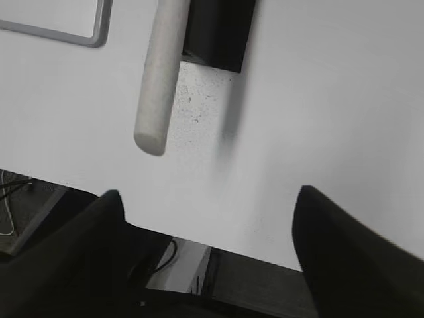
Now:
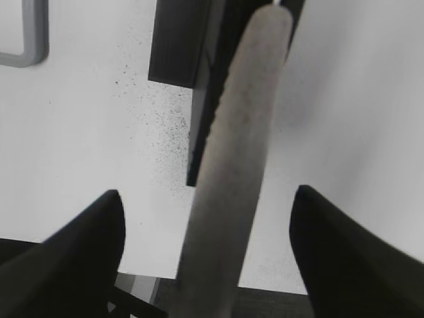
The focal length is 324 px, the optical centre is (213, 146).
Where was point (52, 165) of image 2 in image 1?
[97, 120]
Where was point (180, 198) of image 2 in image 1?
[182, 153]
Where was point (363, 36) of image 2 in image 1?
[305, 26]
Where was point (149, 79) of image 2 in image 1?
hidden
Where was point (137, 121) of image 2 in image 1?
hidden
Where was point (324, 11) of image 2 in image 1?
[277, 11]
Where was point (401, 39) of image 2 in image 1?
[333, 27]
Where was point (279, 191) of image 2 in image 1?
[259, 150]
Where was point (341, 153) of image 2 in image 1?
[304, 116]
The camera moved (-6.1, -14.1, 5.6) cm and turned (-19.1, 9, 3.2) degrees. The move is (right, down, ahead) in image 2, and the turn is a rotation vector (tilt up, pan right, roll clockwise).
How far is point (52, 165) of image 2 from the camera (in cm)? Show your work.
Same point in image 1: (97, 120)
Lens distortion: small
With the camera's turn undone = (97, 120) rotated by (19.1, -9, -3.2) degrees = (17, 6)
Shift in y = 6 − 165 = -159 px
Pixels from centre = 6 − 146 = -140 px
Depth = (focal length × move down − pixels from centre × move ahead) / shift = (324 × (-14.1) − (-140) × 5.6) / (-159) = (-4568.4 − (-784)) / (-159) = -3784.4 / (-159) = 23.8 cm
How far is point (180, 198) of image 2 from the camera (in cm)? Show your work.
Same point in image 1: (182, 153)
Lens distortion: small
With the camera's turn undone = (182, 153) rotated by (19.1, -9, -3.2) degrees = (123, 43)
Shift in y = 43 − 198 = -155 px
Pixels from centre = 43 − 146 = -103 px
Depth = (focal length × move down − pixels from centre × move ahead) / shift = (324 × (-14.1) − (-103) × 5.6) / (-155) = (-4568.4 − (-576.8)) / (-155) = -3991.6 / (-155) = 25.8 cm
